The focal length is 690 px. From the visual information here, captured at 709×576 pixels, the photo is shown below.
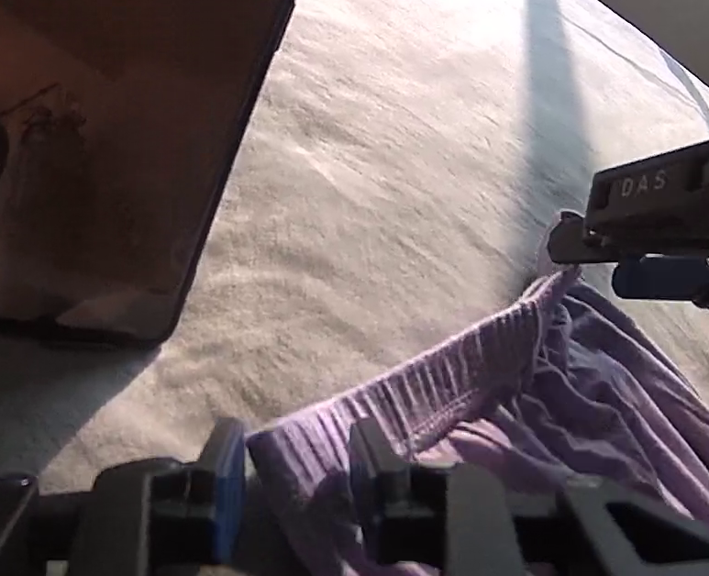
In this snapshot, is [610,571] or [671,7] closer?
[610,571]

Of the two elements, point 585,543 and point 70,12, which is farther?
point 70,12

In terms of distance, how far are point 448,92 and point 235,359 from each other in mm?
288

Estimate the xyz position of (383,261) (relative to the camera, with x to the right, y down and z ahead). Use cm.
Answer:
(1.1, -1.0, 26.0)

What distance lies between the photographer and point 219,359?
0.192 m

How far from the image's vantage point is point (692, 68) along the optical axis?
2.201 m

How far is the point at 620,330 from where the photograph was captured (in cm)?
29.7

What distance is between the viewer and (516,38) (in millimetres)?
647

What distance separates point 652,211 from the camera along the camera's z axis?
0.181 metres

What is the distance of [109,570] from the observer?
0.069 metres

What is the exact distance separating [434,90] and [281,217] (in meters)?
0.210

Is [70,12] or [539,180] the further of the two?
[539,180]

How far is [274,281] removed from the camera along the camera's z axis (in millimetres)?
222

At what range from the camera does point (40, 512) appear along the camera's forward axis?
88mm

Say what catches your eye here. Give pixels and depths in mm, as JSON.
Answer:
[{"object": "purple waistband", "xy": [431, 373], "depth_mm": 202}, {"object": "garment", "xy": [595, 433], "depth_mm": 230}, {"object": "propped phone", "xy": [138, 11], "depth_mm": 137}]

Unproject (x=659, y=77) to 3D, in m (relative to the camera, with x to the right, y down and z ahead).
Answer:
(0.499, -0.334, 0.997)

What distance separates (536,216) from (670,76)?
91.1 cm

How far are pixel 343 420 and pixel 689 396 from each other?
18.6 cm
